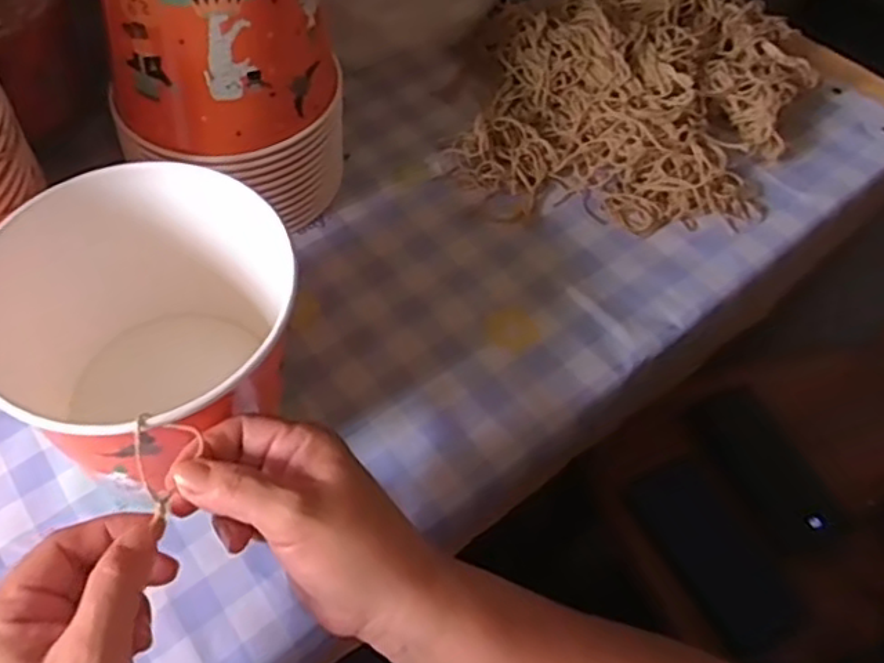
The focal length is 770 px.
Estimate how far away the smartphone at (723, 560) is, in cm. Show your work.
Opposite edges: (648, 471), (777, 649)
Physical span across the line of sight: about 20.1 cm
Apparent span = sqrt((777 - 648)^2 + (649 - 471)^2) = 220 px
Distance = focal length * physical span / apparent span = 770 * 20.1 / 220 = 70.4 cm
